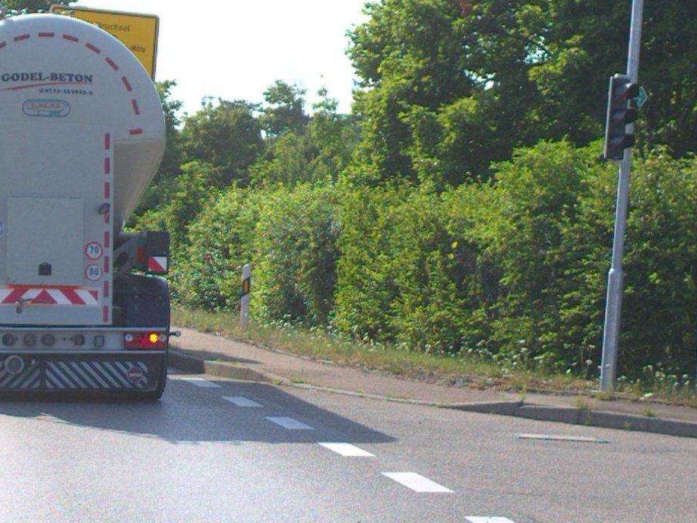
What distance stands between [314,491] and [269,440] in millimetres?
4311

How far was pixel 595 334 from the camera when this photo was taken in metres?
29.1

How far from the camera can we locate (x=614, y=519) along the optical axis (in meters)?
15.5

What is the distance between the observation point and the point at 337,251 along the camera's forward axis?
3826 cm

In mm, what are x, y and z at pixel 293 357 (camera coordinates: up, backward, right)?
(-1180, -32066, -678)

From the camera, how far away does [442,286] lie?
32.6 metres

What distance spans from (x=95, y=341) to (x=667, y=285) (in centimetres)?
688

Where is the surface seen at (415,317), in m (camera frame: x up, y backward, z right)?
(-0.70, -32.86, 0.84)

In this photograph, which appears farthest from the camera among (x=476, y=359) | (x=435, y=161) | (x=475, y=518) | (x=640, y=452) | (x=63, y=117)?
(x=435, y=161)

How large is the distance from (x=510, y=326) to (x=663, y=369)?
8.71 feet

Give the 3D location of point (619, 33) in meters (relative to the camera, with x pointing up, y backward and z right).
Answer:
(3.04, -35.27, 3.64)

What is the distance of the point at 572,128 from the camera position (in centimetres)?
3740

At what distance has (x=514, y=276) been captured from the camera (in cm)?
3164

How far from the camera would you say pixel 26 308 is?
972 inches

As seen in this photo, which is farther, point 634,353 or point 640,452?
point 634,353

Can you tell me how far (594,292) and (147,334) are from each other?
21.1 ft

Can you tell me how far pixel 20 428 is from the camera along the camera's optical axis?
71.2 ft

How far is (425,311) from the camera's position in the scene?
3301cm

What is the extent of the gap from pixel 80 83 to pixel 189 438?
521 cm

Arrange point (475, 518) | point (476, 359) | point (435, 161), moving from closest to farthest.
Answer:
1. point (475, 518)
2. point (476, 359)
3. point (435, 161)

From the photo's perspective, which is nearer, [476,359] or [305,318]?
[476,359]

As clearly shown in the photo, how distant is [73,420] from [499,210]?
1146 cm

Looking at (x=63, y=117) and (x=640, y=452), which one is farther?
(x=63, y=117)
